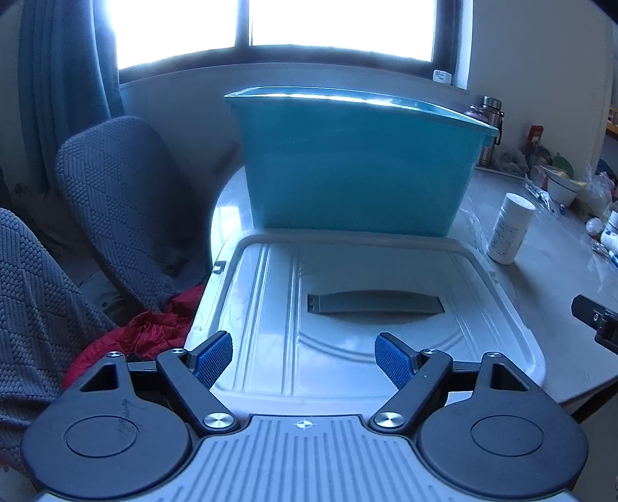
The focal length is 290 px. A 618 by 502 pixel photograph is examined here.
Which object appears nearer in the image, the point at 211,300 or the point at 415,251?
the point at 211,300

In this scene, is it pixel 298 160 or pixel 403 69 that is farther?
pixel 403 69

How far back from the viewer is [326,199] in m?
0.328

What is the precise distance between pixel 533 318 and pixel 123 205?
0.842 metres

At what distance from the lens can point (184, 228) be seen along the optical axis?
0.850 m

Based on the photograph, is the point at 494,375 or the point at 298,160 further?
the point at 298,160

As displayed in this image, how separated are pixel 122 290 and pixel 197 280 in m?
0.221

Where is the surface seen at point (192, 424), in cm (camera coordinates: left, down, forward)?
(2.8, 4.0, 6.1)

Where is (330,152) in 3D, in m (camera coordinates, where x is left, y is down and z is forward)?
(-0.025, -0.120, 0.288)

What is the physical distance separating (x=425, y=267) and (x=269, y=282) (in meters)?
0.174

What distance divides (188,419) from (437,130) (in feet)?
1.052

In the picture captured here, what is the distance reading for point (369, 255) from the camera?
32.2cm

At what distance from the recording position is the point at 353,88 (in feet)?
2.484

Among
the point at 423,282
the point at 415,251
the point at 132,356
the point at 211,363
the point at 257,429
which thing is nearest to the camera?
the point at 257,429

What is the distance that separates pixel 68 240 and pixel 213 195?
0.630 meters

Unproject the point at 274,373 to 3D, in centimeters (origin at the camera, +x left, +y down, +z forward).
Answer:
(2.3, 7.9, 20.3)

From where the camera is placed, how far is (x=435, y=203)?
1.083 ft

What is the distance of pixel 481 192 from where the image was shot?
587 millimetres

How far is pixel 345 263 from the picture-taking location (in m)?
0.310

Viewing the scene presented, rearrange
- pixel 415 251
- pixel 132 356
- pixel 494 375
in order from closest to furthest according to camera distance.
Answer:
pixel 494 375 < pixel 415 251 < pixel 132 356

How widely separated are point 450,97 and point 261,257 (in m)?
0.867

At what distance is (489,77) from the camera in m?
0.672

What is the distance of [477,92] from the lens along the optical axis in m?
0.714
